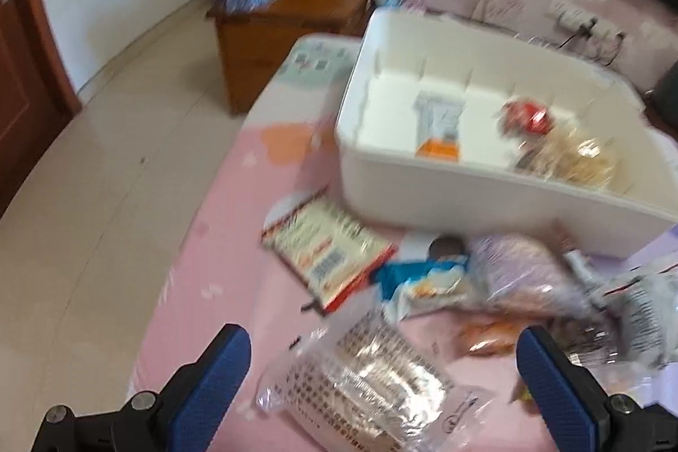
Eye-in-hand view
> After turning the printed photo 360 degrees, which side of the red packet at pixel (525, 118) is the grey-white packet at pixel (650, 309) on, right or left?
right
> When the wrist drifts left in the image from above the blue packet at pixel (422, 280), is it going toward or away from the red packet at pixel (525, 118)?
away from
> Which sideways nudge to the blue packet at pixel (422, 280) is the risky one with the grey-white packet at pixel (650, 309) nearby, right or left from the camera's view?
right
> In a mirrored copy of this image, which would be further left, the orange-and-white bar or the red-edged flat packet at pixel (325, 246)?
the orange-and-white bar
